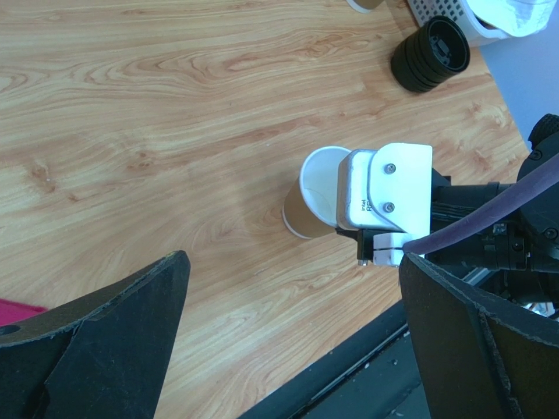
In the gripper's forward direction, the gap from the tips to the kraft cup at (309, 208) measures 6.1 in.
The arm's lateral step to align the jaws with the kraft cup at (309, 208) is 0.5 in to the right.
